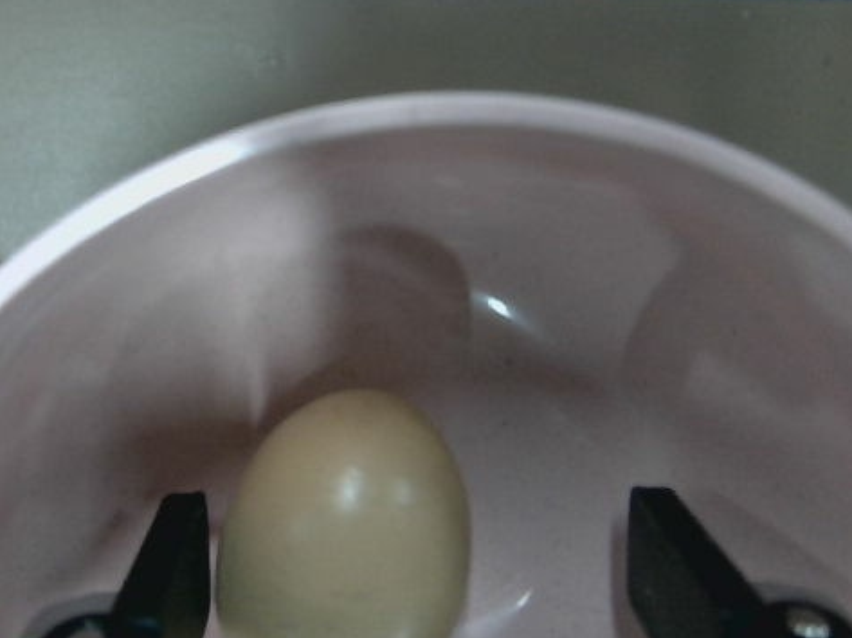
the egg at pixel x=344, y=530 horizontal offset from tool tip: 0.5 in left.
